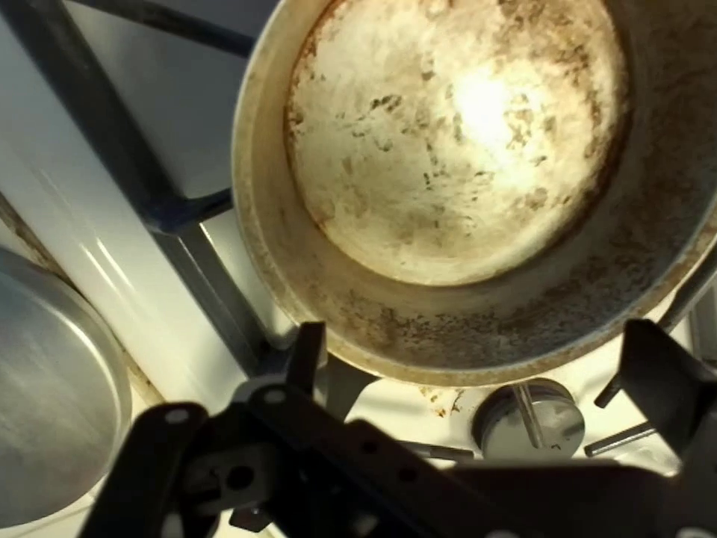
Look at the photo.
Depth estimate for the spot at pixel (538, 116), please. 21.7 centimeters
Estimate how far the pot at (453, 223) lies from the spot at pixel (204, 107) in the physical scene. 11.8 centimeters
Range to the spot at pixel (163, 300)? 26.9 centimeters
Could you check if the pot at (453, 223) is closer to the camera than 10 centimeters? No
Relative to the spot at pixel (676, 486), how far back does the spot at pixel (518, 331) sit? 13.6 centimeters
